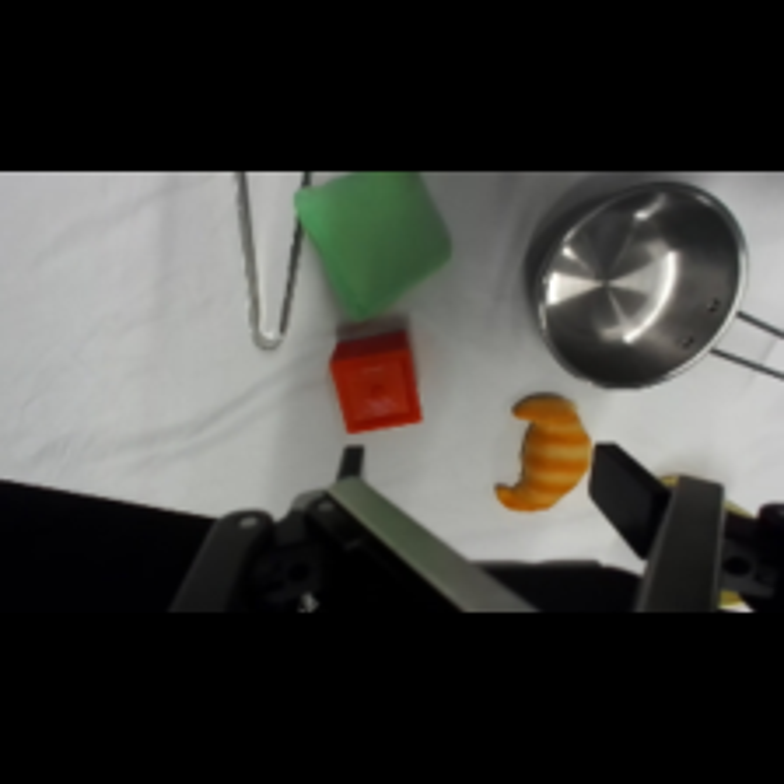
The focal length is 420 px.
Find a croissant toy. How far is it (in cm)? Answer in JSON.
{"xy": [547, 453], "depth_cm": 34.7}
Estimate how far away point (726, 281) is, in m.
0.28
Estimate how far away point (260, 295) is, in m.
0.32
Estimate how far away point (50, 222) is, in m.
0.30
